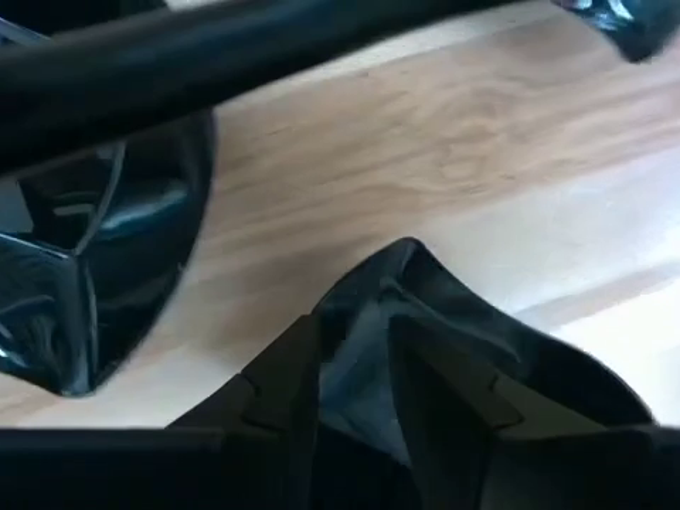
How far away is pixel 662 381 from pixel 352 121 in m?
0.18

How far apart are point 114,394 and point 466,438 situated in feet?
0.38

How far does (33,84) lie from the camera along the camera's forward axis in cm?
8.2

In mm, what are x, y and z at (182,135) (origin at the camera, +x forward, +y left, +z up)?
(103, 36, 27)

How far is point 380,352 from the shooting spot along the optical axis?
121 millimetres

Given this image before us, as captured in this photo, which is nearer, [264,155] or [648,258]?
[264,155]

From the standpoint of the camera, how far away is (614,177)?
15.1 centimetres

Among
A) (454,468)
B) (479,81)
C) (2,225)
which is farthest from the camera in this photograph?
(479,81)

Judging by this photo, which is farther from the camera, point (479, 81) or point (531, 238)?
point (531, 238)

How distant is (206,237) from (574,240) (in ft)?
0.39

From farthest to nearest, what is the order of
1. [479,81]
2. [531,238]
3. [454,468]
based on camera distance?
[531,238] > [479,81] > [454,468]

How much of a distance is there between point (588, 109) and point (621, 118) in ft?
0.04

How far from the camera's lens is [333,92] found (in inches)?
4.56

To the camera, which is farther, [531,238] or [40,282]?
[531,238]

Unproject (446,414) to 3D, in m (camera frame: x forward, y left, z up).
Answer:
(0.072, -0.017, -0.025)

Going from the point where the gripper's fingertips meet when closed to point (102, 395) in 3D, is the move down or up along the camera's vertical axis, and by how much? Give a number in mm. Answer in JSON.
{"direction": "down", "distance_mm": 24}

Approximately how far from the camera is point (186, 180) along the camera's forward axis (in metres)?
0.11

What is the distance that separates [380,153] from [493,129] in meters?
0.03

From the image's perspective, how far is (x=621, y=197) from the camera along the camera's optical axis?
0.508 feet

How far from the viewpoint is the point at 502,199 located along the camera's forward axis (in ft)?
0.47

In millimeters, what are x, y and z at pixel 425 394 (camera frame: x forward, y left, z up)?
(81, -15, -25)

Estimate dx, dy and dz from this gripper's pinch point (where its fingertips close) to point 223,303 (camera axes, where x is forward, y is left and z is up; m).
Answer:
(0.024, 0.039, 0.006)

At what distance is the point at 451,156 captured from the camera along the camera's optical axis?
132 millimetres

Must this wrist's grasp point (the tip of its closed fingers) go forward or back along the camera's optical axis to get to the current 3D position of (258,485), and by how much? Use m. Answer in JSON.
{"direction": "back", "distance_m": 0.066}

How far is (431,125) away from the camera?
0.13 meters

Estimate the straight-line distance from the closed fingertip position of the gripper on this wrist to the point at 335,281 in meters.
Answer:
0.03

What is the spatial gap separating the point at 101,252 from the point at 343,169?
66 mm
